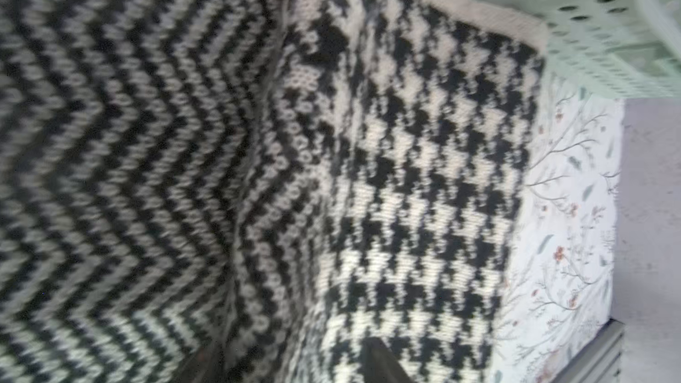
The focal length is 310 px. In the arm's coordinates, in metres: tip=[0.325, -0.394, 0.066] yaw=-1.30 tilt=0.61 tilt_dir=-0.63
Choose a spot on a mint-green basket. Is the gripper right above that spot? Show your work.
Mint-green basket: at (661, 38)
Where the gripper would land: (248, 290)
Gap right in the picture ≈ 0.204 m
Gap up in the picture ≈ 0.110 m
Picture right, in the arm's axes = (cos(yaw), sin(yaw)) = (cos(-1.30), sin(-1.30)) = (0.267, -0.964)
Picture up, in the arm's axes = (-sin(yaw), cos(yaw)) = (0.964, 0.267)
Move = gap right × picture right + gap up × picture up = 0.204 × (0.267, -0.964) + 0.110 × (0.964, 0.267) = (0.161, -0.167) m
Target = tip + move = (0.325, -0.394) + (0.161, -0.167) = (0.486, -0.561) m
Distance to move = √(0.161² + (-0.167)²) = 0.232 m
Lined up (within 0.02 m)? 0.232 ≥ 0.02, so no
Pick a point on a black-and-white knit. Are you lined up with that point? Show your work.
Black-and-white knit: at (169, 166)
Where the gripper would land: (248, 290)
Gap right in the picture ≈ -0.030 m
Gap up in the picture ≈ 0.054 m
Picture right, in the arm's axes = (cos(yaw), sin(yaw)) = (cos(-1.30), sin(-1.30)) = (0.267, -0.964)
Picture up, in the arm's axes = (-sin(yaw), cos(yaw)) = (0.964, 0.267)
Move = gap right × picture right + gap up × picture up = -0.030 × (0.267, -0.964) + 0.054 × (0.964, 0.267) = (0.044, 0.043) m
Target = tip + move = (0.325, -0.394) + (0.044, 0.043) = (0.369, -0.351) m
Distance to move = √(0.044² + 0.043²) = 0.062 m
Lined up (within 0.02 m)? 0.062 ≥ 0.02, so no
